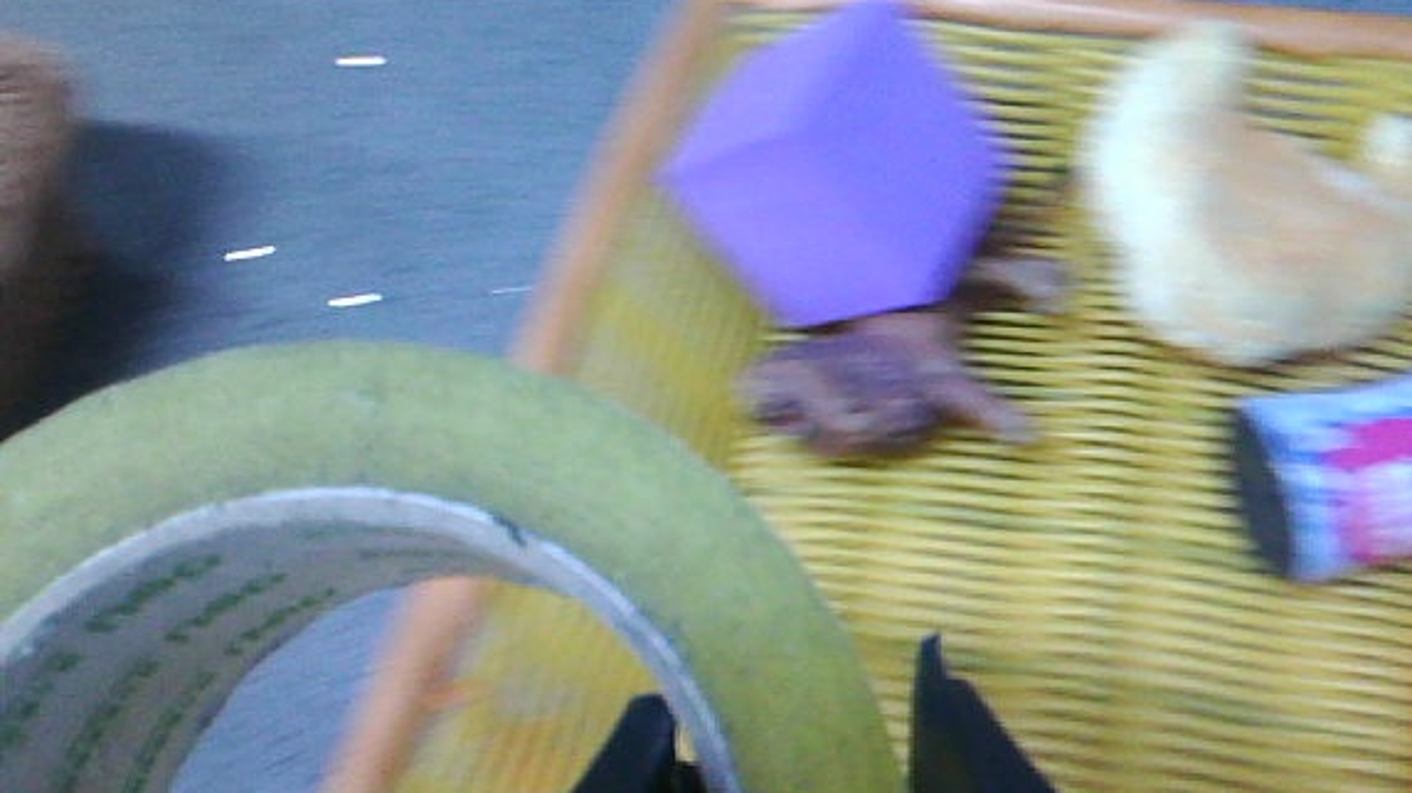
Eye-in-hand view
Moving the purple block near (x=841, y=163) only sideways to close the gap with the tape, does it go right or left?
left
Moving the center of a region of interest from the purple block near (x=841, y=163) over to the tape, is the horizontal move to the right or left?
left
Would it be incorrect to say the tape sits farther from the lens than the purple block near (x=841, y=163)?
yes
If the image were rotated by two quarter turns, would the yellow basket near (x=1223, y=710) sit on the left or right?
left
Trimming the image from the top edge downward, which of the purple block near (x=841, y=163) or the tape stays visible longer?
the tape
